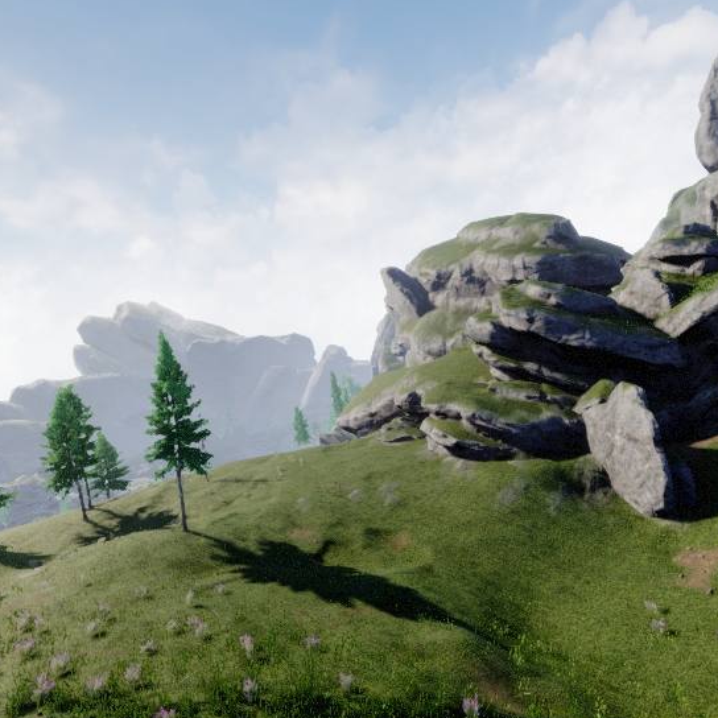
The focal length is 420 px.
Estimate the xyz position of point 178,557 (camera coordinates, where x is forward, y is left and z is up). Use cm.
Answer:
(2894, 1210, -1325)

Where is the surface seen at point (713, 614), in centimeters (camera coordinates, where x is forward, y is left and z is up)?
(2124, -1686, -1210)

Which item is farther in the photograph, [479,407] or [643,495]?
[479,407]

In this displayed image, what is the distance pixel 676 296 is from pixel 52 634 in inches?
2017

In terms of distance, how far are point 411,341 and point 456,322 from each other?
9465mm

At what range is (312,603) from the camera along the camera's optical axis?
930 inches

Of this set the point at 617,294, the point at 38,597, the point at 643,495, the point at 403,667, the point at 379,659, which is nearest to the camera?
the point at 403,667

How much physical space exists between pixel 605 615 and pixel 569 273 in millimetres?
48083

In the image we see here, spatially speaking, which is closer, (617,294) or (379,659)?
(379,659)

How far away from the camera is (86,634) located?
2045 centimetres

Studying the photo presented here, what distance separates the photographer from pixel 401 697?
16.2 meters

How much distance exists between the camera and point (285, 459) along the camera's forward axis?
51.5m

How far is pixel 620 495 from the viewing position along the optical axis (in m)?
32.7

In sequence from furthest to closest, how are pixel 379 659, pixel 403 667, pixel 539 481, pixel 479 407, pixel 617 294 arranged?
pixel 617 294, pixel 479 407, pixel 539 481, pixel 379 659, pixel 403 667

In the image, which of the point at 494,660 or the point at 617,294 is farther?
the point at 617,294

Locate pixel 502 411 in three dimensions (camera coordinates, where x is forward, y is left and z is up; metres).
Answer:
(39.72, -13.22, -4.74)

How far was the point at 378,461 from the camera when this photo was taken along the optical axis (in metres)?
44.3

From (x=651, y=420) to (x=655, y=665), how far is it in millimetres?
16057

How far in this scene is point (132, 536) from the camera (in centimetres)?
3287

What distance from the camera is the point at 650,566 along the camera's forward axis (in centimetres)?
2589

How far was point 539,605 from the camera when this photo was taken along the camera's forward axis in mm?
24903

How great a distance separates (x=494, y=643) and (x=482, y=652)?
161cm

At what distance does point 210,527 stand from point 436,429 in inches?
855
